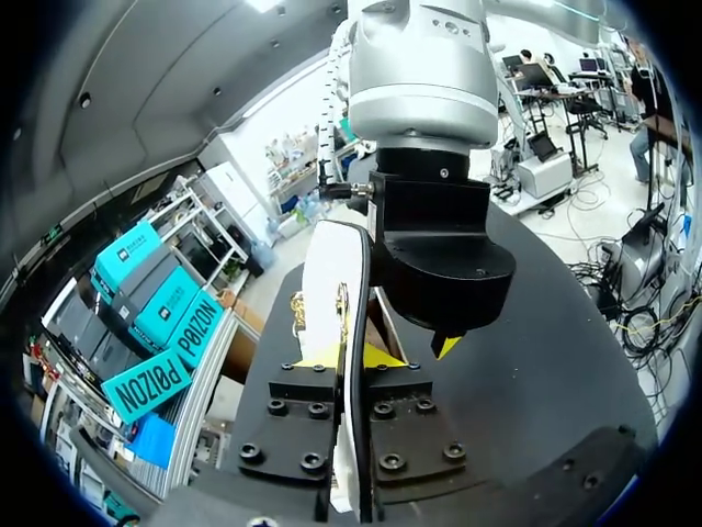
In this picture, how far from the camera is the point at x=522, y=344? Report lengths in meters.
0.23 meters.
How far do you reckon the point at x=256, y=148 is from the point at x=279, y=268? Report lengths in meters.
Looks like 3.06 meters.
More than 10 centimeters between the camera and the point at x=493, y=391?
yes
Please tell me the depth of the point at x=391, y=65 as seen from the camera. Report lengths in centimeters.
I'd say 9 centimeters.
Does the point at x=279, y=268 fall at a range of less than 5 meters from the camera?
yes
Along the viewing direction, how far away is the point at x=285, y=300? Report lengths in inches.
Depth: 27 inches.
